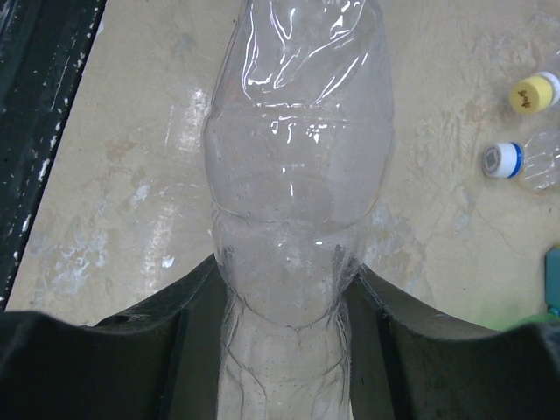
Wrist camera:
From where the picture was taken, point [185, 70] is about 0.29 m away.
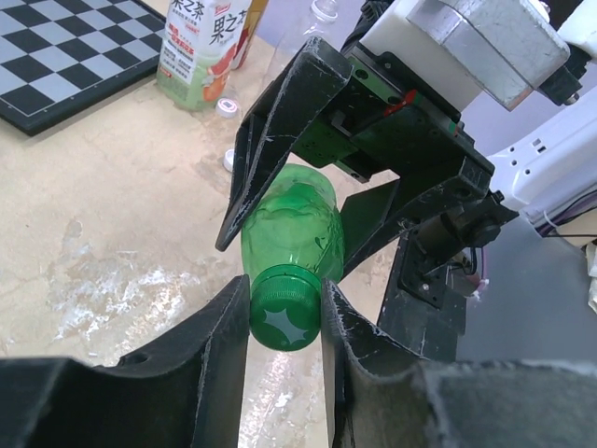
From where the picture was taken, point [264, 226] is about 0.18 m away.
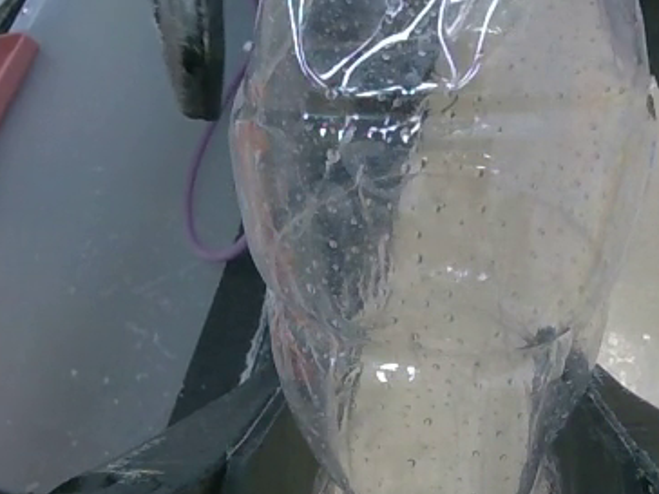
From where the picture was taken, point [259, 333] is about 0.43 m away.
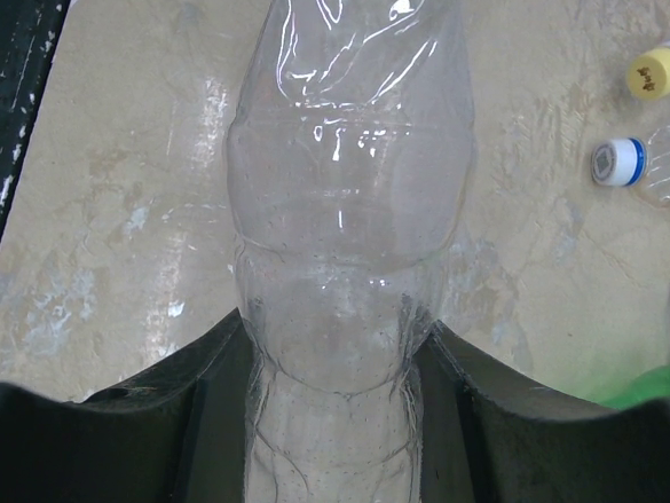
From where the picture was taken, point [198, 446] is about 0.07 m away.
